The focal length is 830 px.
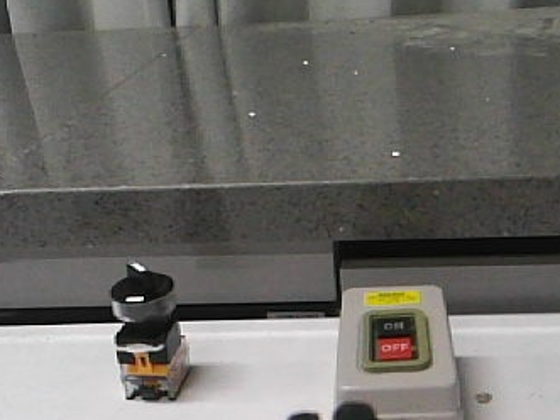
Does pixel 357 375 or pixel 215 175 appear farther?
pixel 215 175

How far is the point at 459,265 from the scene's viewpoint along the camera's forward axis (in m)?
0.517

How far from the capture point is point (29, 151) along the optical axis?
0.605 metres

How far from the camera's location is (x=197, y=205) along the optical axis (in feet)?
1.669

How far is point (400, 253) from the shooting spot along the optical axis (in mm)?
524

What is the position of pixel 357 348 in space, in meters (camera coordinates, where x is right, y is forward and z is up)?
(0.038, 0.403, -0.067)

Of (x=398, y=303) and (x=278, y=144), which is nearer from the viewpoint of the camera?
(x=398, y=303)

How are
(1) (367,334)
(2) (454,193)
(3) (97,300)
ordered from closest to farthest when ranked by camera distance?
(1) (367,334) → (2) (454,193) → (3) (97,300)

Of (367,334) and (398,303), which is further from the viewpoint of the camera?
(398,303)

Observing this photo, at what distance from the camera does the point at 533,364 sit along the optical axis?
0.462 m

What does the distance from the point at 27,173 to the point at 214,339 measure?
165mm

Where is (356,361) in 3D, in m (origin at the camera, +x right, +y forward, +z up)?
(0.036, 0.394, -0.072)

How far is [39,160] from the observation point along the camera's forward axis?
58.4cm

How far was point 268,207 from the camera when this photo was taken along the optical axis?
0.504 m

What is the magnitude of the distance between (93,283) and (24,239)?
51mm

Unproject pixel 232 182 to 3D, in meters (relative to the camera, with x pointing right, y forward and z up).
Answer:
(-0.029, 0.509, 0.017)

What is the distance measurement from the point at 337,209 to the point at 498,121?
6.42 inches

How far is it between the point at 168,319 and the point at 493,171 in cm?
20.6

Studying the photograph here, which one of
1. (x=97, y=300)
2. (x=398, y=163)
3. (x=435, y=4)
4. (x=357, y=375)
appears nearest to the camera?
(x=357, y=375)

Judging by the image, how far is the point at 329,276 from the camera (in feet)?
1.756

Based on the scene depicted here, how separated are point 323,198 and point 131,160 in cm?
14.7

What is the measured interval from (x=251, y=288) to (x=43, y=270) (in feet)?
0.442

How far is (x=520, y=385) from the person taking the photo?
1.463 feet
